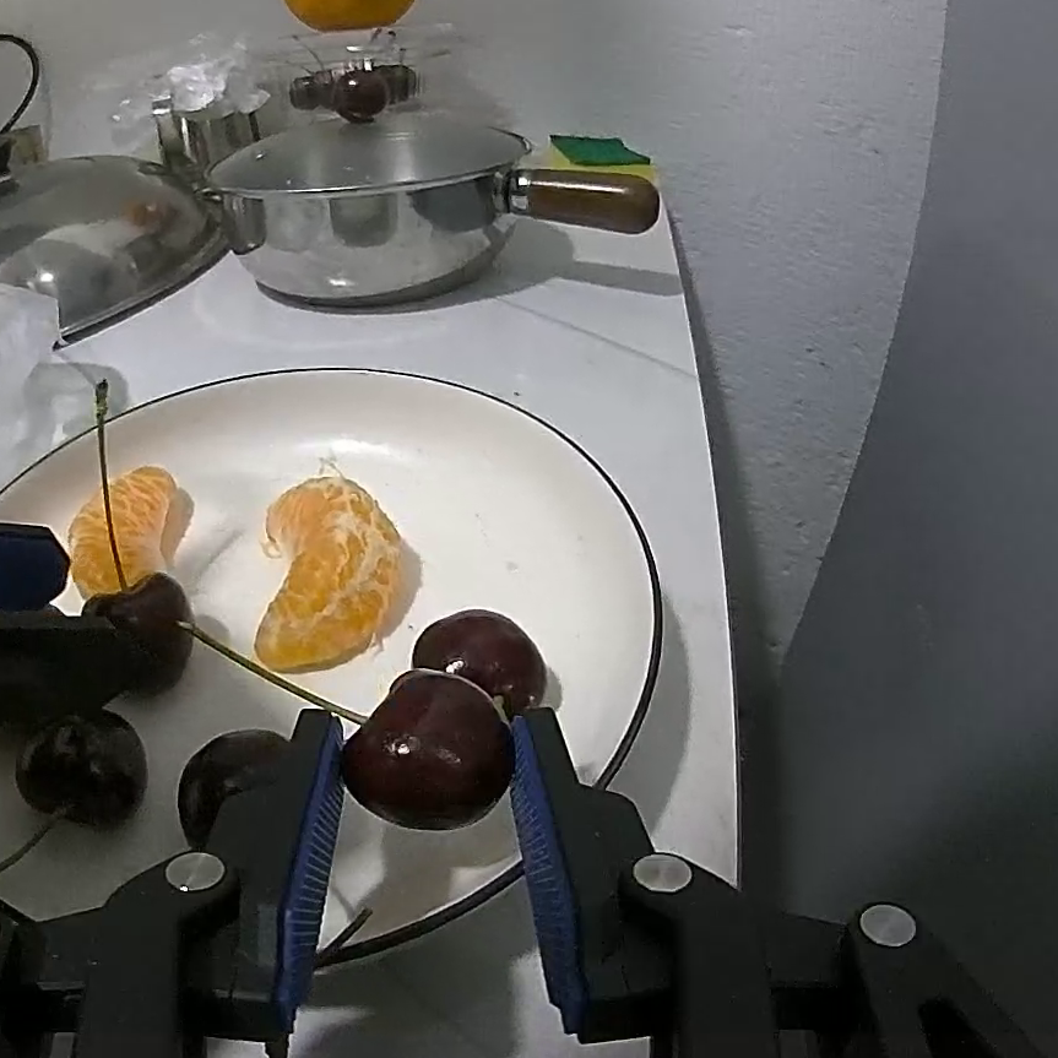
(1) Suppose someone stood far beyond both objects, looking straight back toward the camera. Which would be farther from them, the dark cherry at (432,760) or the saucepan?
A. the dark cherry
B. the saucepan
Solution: A
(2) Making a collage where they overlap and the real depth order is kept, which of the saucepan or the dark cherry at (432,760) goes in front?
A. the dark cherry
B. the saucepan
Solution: A
